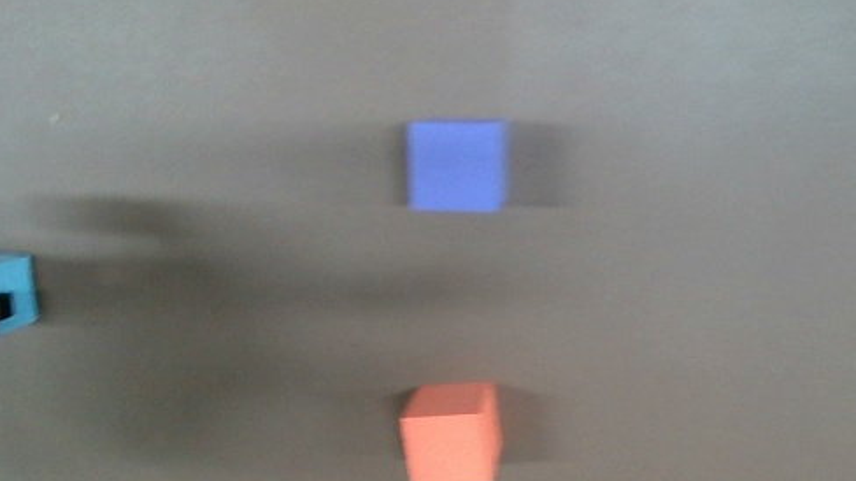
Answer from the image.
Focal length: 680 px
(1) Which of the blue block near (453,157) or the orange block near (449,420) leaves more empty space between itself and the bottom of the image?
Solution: the blue block
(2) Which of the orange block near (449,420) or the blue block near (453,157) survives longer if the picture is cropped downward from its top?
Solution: the orange block
